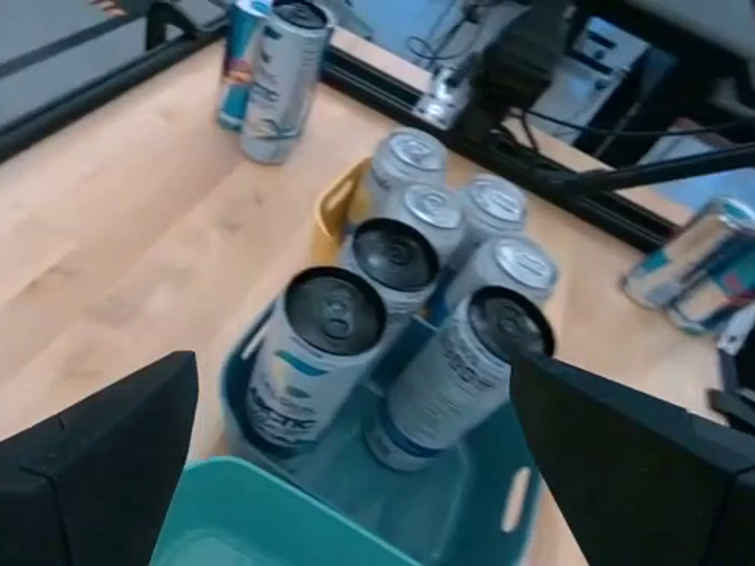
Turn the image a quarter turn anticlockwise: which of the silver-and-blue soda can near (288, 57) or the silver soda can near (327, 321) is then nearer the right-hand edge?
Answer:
the silver soda can
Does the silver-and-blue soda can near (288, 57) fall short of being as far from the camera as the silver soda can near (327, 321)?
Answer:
no
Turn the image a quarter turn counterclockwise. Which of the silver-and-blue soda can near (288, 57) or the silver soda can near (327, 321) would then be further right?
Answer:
the silver soda can
